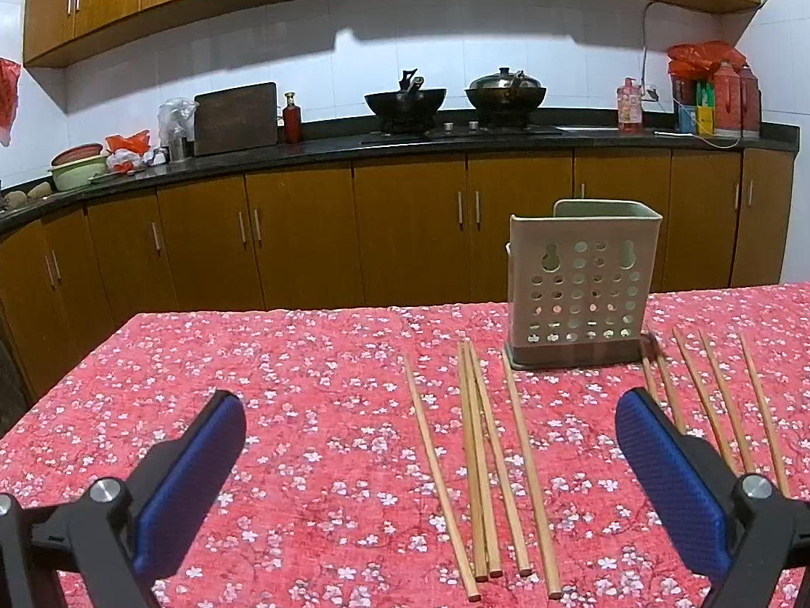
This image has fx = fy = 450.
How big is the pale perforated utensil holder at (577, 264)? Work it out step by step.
Real size ≈ 15.9 cm
Edges: (582, 367), (585, 199)
Apparent size = √((585 - 582)² + (367 - 199)²) = 168 px
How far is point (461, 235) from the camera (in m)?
1.540
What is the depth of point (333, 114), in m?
1.904
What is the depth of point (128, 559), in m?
0.048
